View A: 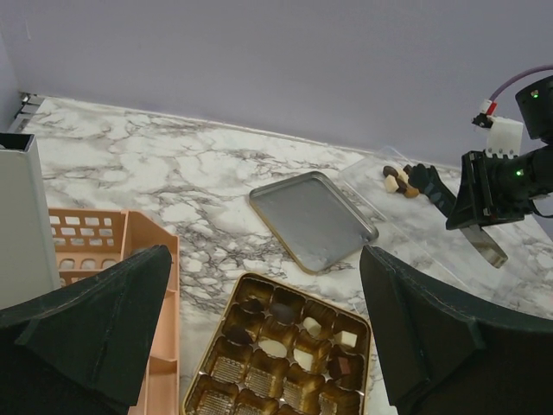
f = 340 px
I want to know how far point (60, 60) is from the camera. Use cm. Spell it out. sixty centimetres
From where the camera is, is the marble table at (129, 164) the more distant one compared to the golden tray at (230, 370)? yep
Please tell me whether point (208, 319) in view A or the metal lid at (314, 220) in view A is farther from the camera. the metal lid at (314, 220) in view A
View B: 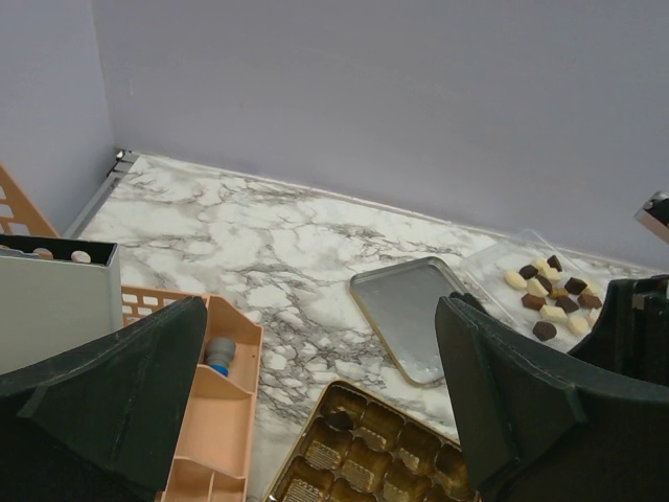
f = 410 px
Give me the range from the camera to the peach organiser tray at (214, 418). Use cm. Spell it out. forty-one centimetres
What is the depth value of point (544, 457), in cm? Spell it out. seven centimetres
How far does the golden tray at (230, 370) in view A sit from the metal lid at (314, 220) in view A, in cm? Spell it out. thirty centimetres
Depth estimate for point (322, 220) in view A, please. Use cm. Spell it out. sixty-one centimetres
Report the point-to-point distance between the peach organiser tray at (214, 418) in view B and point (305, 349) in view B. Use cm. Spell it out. fourteen centimetres
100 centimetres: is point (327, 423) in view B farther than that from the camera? nope
